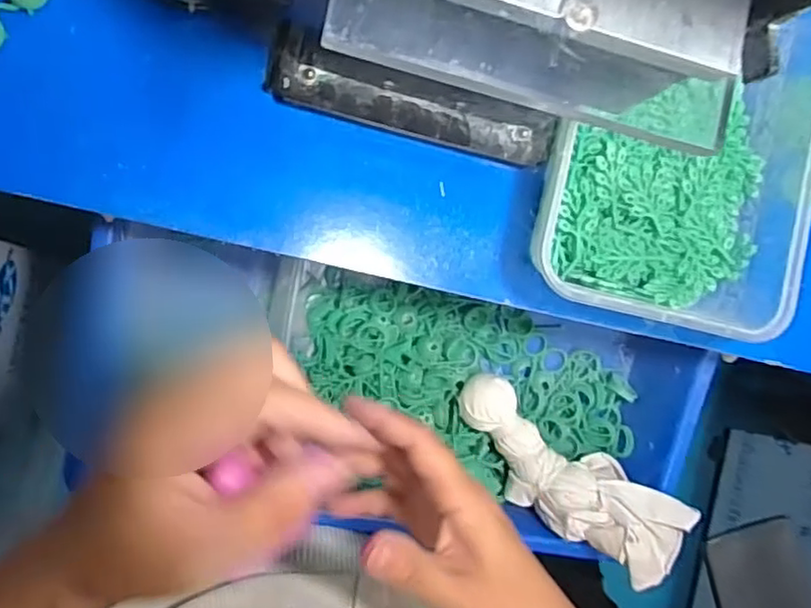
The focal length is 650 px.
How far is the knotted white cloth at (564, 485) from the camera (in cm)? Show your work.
Endpoints: (458, 406), (678, 555)
True size ≈ 19.4 cm
Size in pixels = sqrt((678 - 458)^2 + (555 - 406)^2) = 266 px
Distance = focal length * true size / size in pixels = 650 * 19.4 / 266 = 47.4 cm
